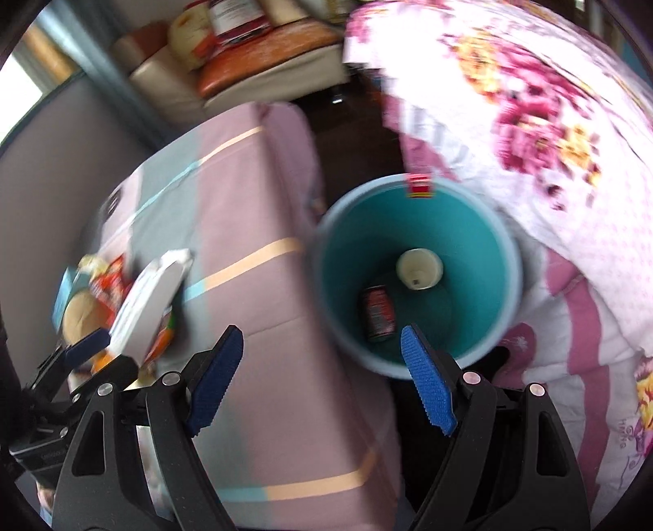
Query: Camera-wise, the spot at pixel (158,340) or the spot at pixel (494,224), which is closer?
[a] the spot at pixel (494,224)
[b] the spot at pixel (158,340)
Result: [b] the spot at pixel (158,340)
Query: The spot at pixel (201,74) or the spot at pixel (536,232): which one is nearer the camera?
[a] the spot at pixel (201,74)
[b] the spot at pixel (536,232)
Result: [b] the spot at pixel (536,232)
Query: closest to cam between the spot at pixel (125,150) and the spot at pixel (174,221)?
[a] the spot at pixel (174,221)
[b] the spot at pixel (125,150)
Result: [a] the spot at pixel (174,221)
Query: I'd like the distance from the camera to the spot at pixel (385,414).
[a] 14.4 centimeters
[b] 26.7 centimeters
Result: [b] 26.7 centimeters
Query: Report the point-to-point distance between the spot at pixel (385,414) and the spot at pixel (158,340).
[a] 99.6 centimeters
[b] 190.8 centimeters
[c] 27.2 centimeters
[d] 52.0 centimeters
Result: [c] 27.2 centimeters
